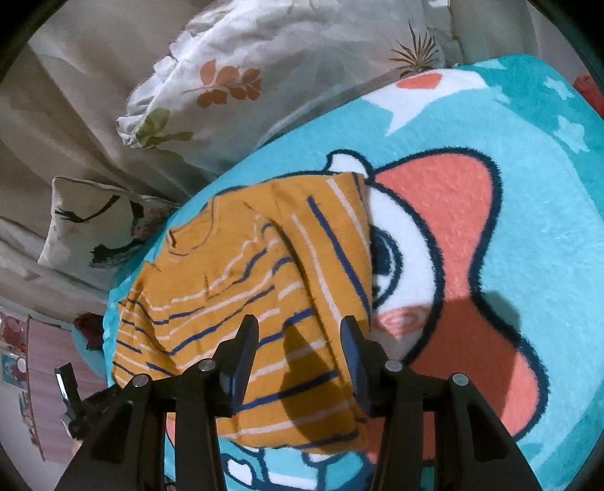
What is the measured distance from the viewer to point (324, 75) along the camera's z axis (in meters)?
0.203

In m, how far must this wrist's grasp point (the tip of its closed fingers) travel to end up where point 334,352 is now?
0.028

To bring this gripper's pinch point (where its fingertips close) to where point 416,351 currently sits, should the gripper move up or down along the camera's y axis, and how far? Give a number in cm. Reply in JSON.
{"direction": "down", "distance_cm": 2.5}

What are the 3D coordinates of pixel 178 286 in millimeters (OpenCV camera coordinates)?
(-154, 34, 270)

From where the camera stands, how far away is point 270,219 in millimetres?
217

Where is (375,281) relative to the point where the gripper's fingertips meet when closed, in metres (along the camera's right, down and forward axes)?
(0.056, -0.021, 0.037)

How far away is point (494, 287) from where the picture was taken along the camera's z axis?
0.114 m

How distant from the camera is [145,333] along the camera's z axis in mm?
262

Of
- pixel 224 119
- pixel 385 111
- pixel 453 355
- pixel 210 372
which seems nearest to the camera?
pixel 210 372

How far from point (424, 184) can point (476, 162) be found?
0.055 m

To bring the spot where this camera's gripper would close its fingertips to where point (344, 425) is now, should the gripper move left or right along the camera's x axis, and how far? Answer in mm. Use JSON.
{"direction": "right", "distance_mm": 26}

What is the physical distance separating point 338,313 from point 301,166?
6.96 inches

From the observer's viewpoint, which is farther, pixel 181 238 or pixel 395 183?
pixel 181 238

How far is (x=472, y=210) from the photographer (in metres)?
0.135

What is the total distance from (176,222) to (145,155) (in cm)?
14.2

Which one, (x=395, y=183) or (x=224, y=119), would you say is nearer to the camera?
(x=395, y=183)

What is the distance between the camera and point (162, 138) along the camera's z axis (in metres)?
0.258

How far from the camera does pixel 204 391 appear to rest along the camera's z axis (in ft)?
0.206

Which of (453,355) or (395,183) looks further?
(395,183)

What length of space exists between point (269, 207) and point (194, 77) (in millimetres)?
185

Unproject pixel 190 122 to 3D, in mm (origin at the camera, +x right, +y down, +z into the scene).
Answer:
(-141, -180, 239)

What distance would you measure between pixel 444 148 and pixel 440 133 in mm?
20

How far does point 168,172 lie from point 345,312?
16.13 inches

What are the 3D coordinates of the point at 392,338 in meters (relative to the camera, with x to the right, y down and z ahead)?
(0.066, 0.055, 0.146)

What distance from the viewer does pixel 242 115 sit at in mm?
246

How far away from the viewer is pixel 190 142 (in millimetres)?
278

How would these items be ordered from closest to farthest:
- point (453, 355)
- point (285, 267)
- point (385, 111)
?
1. point (453, 355)
2. point (285, 267)
3. point (385, 111)
